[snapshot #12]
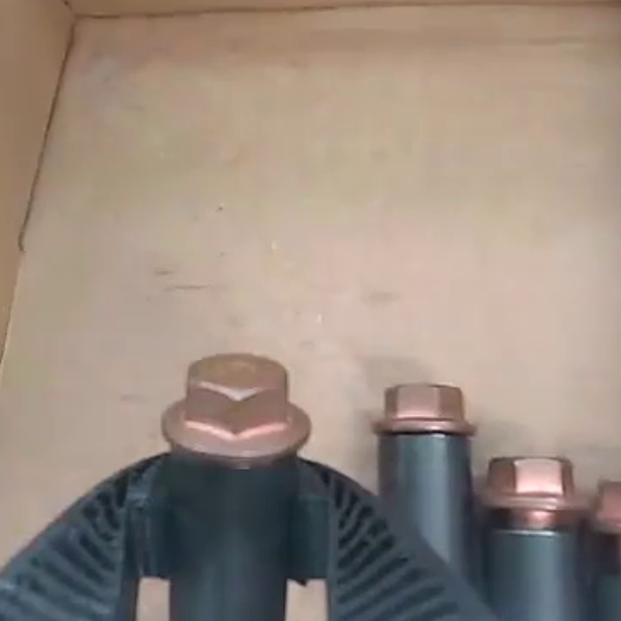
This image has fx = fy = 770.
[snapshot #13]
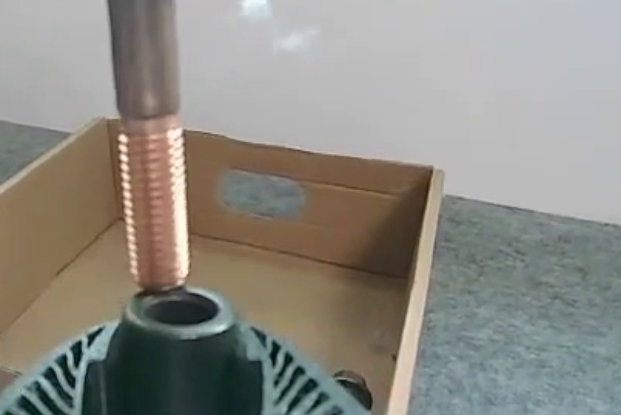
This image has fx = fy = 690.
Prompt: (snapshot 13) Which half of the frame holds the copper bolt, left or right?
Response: left

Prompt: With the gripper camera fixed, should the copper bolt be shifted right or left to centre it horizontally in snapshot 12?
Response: left

